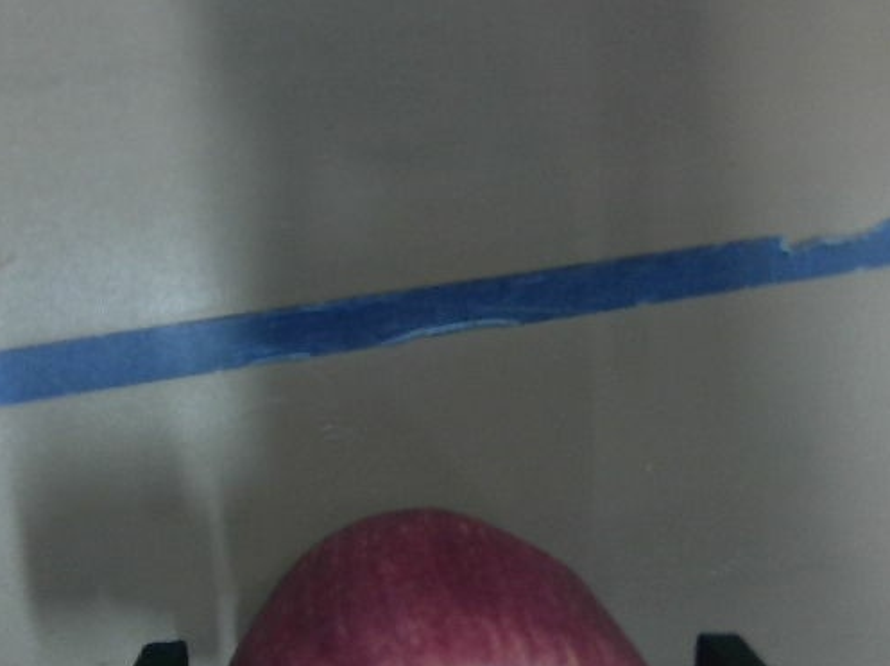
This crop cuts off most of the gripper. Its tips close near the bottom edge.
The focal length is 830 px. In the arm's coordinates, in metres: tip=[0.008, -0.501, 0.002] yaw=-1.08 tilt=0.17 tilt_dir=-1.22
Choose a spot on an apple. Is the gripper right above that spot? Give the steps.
Apple: pixel (450, 659)
Where the gripper would land: (436, 657)
Offset right in the image ~ -0.006 m
Offset up in the image ~ 0.017 m
Image right, in the arm's axes = (cos(yaw), sin(yaw)) = (cos(-1.08), sin(-1.08)) = (0.471, -0.882)
Image up, in the arm's axes = (-sin(yaw), cos(yaw)) = (0.882, 0.471)
Move = offset right * image right + offset up * image up = -0.006 * (0.471, -0.882) + 0.017 * (0.882, 0.471) = (0.012, 0.013) m
Target = tip + move = (0.008, -0.501) + (0.012, 0.013) = (0.020, -0.488) m
Length of the move = sqrt(0.012**2 + 0.013**2) = 0.018 m
Lined up (within 0.02 m)? 0.018 < 0.02, so yes
